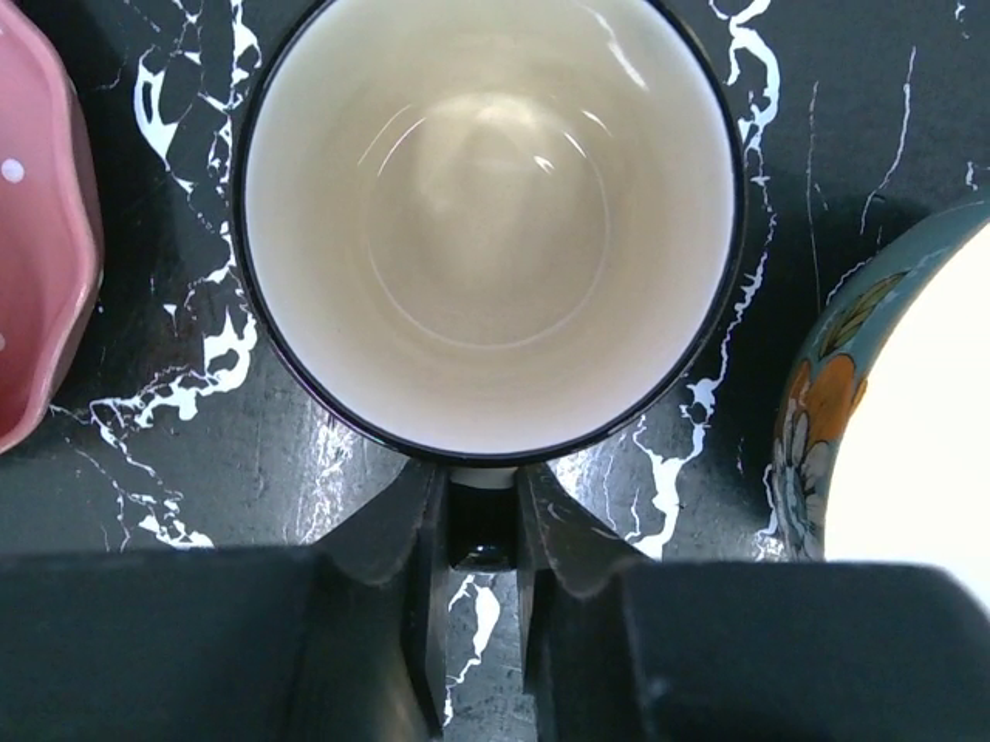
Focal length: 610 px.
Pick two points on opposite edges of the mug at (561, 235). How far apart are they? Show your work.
Physical span ≈ 8.5 cm
Endpoints: (238, 235), (740, 235)
Apparent span = 740 - 238 = 502 px
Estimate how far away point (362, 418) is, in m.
0.107
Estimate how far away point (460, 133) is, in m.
0.142
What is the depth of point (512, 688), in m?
0.219
